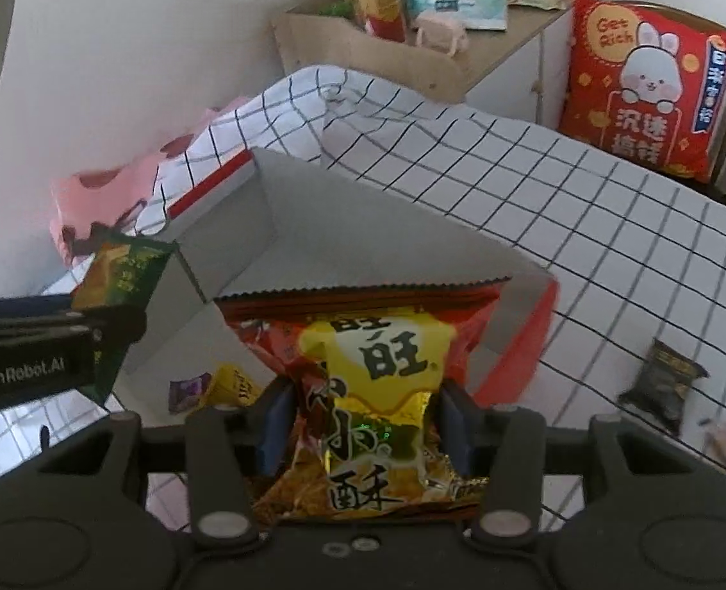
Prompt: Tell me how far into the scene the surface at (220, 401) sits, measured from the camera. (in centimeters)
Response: Approx. 32.6 centimetres

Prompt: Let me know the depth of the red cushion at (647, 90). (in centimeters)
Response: Approx. 74.4 centimetres

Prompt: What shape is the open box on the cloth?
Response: The open box is rectangular.

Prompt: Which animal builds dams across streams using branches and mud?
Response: The beaver

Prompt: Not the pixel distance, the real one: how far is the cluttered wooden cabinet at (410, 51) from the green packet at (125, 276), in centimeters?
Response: Approx. 49.8 centimetres

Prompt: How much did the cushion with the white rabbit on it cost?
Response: I can't tell from the photo what the cushion cost.

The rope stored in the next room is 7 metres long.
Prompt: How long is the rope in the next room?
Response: The rope in the next room is 7 metres long.

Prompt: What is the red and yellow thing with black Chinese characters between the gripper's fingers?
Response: A snack packet

